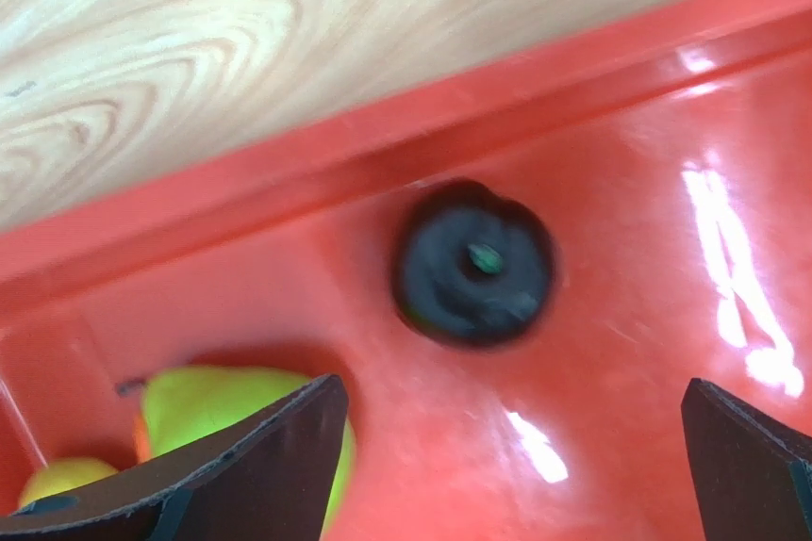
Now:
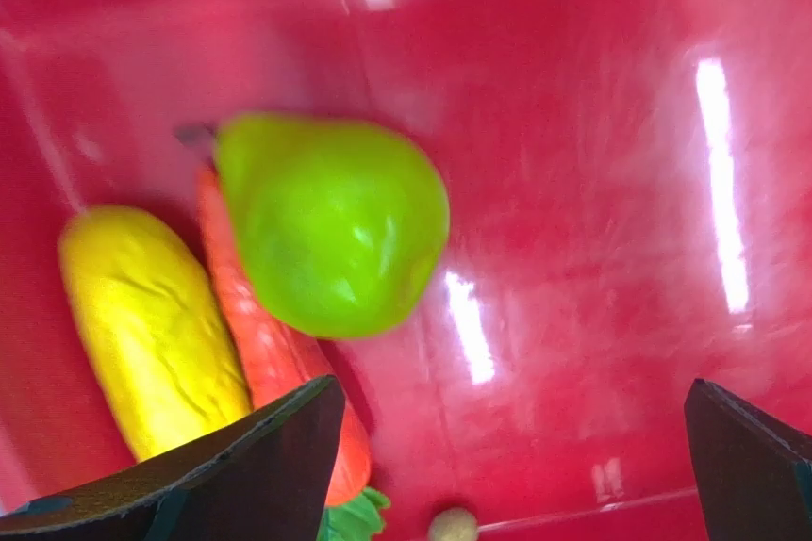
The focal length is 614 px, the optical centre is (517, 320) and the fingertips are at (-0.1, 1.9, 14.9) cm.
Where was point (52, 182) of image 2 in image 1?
[20, 443]
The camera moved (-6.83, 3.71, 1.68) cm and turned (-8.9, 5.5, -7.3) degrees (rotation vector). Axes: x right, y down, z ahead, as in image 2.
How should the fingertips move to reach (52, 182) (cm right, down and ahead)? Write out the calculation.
In image 1: (20, 443)
Lens distortion: small
With the camera's turn undone = (20, 443) rotated by (8.9, -5.5, 7.3) degrees = (-86, 280)
Shift in x = -86 - 52 = -138 px
Pixels from centre = -86 - 517 = -603 px
Depth = (focal length * move right - pixels from centre * move ahead) / shift = (614 * (-6.83) - (-603) * 1.68) / (-138) = (-4193.62 - (-1013.04)) / (-138) = -3180.58 / (-138) = 23.0 cm
Right of the camera ≈ -17.7 cm
Down from the camera ≈ -5.3 cm
Offset = (right, down, depth) - fingertips = (-17.7, -5.3, 23.0) - (-0.1, 1.9, 14.9) = (-17.6, -7.2, 8.1) cm
Would closing now pinch that exact spot? no
